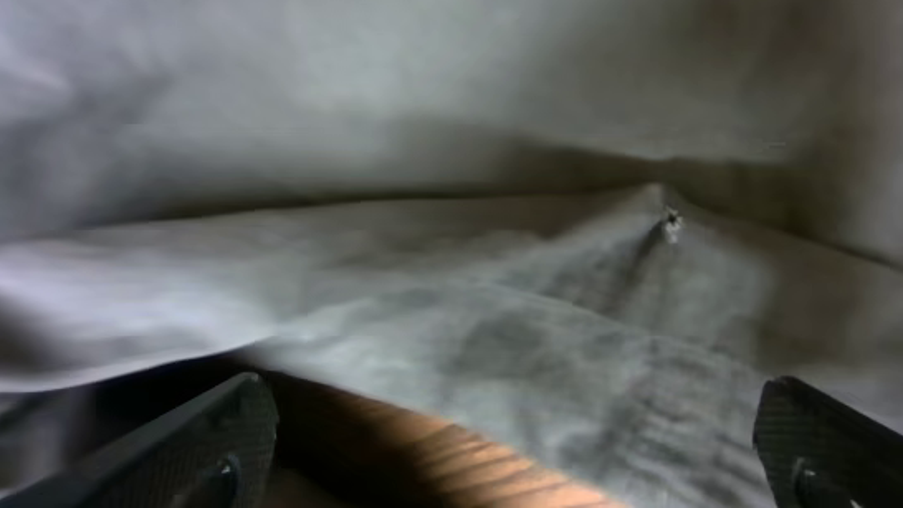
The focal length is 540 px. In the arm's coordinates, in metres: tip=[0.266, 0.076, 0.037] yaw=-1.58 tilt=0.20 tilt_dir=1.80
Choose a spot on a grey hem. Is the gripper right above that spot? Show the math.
Grey hem: at (536, 328)
Going straight down, the gripper lands at: (549, 268)
Offset right in the picture ~ -0.003 m
Offset up in the picture ~ -0.021 m
Picture right, in the arm's axes = (cos(yaw), sin(yaw)) = (cos(-1.58), sin(-1.58)) = (-0.009, -1.000)
Picture up, in the arm's axes = (-sin(yaw), cos(yaw)) = (1.000, -0.009)
Move = offset right * picture right + offset up * picture up = -0.003 * (-0.009, -1.000) + (-0.021) * (1.000, -0.009) = (-0.021, 0.003) m
Target = tip + move = (0.266, 0.076) + (-0.021, 0.003) = (0.245, 0.079) m
Distance to move = sqrt((-0.021)**2 + 0.003**2) = 0.021 m
Lined up (within 0.02 m)? 0.021 >= 0.02, so no
